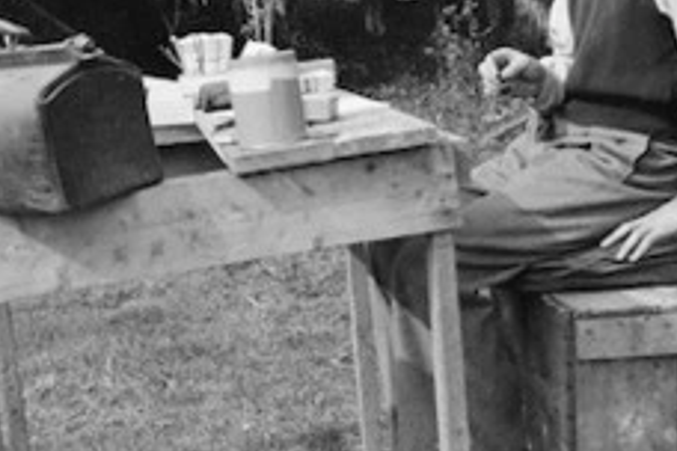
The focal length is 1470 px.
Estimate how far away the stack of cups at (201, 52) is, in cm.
406.2
